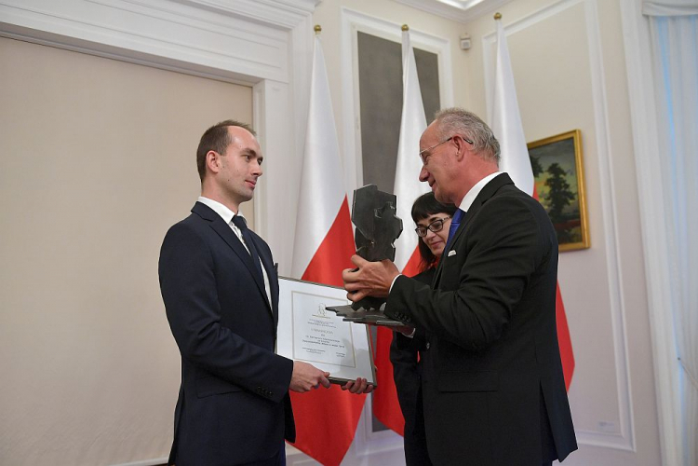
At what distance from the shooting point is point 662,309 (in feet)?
13.3

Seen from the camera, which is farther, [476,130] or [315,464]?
[315,464]

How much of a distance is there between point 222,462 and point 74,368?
162 centimetres

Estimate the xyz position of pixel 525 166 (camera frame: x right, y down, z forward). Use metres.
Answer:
(1.18, -0.45, 4.35)

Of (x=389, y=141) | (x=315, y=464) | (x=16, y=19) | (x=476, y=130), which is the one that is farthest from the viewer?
(x=389, y=141)

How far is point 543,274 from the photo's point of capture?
6.33ft

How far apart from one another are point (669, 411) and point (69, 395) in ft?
11.4

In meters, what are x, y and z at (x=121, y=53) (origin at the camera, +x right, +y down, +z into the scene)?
(-1.31, -1.03, 3.74)

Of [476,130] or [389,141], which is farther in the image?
[389,141]

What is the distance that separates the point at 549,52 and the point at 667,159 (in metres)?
1.24

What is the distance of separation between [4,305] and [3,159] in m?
0.75

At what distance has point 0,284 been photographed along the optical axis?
327 centimetres

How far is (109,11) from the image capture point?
367 cm

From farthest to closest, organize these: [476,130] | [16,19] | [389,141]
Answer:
[389,141]
[16,19]
[476,130]

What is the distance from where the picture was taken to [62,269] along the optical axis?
11.3 ft

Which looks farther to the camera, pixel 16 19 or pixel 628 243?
pixel 628 243

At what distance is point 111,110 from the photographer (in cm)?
372

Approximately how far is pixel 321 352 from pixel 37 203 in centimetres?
185

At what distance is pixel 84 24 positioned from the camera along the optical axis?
3.57 meters

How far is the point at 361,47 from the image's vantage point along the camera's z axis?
4.75 m

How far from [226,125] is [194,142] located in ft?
4.33

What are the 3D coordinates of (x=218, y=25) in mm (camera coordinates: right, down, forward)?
(-823, -1303, 4082)

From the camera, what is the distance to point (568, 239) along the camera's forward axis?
180 inches
